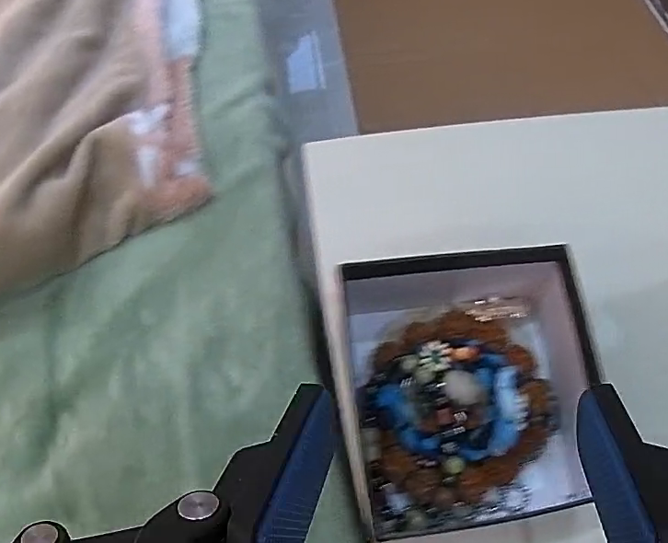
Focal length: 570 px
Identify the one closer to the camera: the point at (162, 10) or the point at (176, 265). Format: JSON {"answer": "point at (176, 265)"}
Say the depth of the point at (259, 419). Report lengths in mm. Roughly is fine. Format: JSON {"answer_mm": 280}
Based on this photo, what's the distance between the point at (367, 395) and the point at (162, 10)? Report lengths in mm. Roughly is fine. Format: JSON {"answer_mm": 326}
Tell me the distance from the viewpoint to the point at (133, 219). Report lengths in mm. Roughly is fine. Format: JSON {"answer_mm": 320}
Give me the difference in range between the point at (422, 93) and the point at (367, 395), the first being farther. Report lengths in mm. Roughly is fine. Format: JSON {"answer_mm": 680}
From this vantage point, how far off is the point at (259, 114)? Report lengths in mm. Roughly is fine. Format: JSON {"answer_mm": 375}
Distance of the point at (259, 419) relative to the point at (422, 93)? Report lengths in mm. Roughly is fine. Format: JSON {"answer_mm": 770}
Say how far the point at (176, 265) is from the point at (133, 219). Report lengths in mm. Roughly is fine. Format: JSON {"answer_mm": 38}
